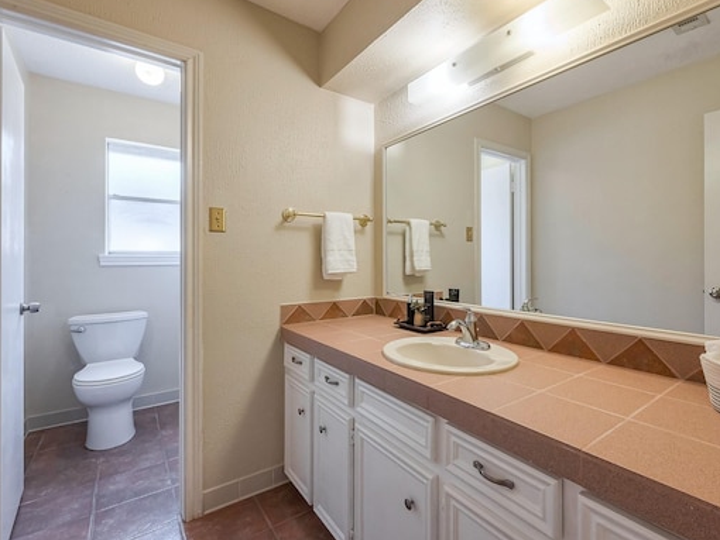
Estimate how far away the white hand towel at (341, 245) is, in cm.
186.4
